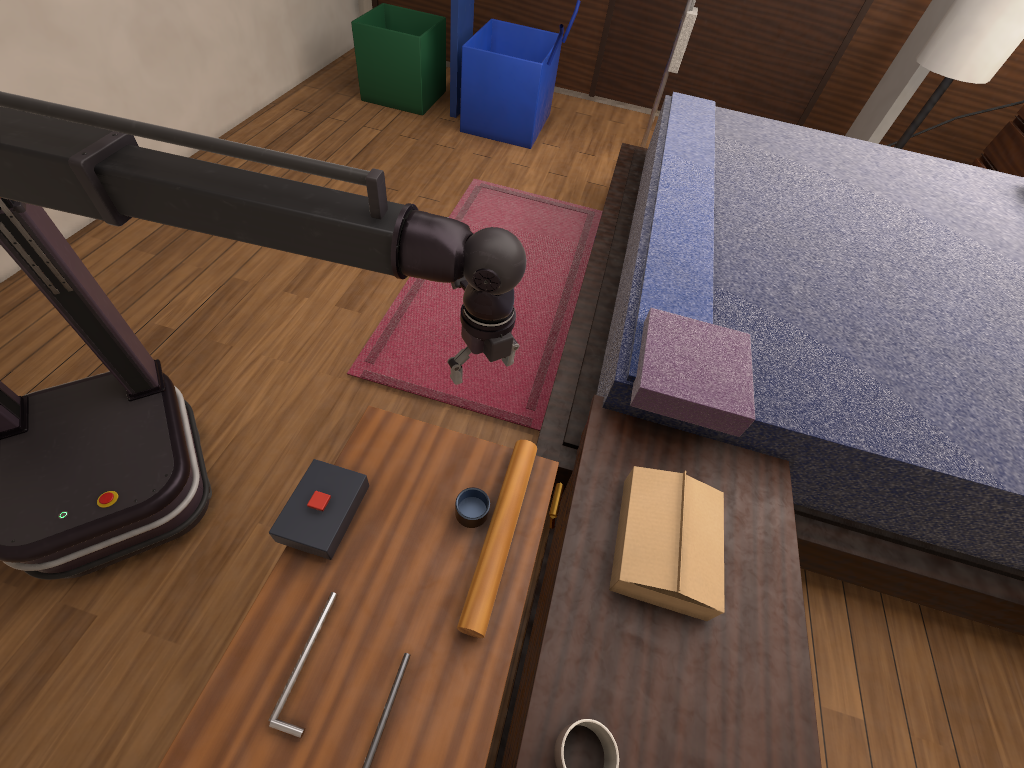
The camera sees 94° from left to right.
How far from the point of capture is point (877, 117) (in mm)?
3134

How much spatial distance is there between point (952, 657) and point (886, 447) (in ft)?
2.999

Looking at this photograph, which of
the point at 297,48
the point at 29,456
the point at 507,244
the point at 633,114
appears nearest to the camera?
the point at 507,244

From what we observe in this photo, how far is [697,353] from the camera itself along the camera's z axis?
1.253 metres

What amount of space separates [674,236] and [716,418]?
0.783m

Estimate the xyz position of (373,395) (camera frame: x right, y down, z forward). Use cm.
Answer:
(-55.5, 4.6, 192.8)

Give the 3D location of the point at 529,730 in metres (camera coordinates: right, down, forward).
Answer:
(0.032, 0.641, 0.890)

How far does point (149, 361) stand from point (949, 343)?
2.523 metres

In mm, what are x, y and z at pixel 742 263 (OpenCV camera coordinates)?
(797, -417, 1662)

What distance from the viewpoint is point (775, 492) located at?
4.135 ft

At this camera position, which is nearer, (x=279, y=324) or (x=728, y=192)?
(x=728, y=192)

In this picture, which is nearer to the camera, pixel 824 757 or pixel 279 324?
pixel 824 757

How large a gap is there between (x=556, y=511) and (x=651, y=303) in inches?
26.52

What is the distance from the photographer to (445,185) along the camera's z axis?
9.599ft

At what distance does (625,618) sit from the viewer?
1028 millimetres

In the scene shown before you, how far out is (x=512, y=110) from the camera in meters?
3.160

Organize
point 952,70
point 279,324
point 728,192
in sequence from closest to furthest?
point 728,192 < point 279,324 < point 952,70

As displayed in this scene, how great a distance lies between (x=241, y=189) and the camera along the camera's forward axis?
0.521 meters

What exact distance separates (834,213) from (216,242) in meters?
2.804

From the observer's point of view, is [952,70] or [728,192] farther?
[952,70]

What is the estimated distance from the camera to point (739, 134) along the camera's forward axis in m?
2.316

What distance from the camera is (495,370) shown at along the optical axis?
6.746 feet

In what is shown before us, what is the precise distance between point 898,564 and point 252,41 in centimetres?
417.3
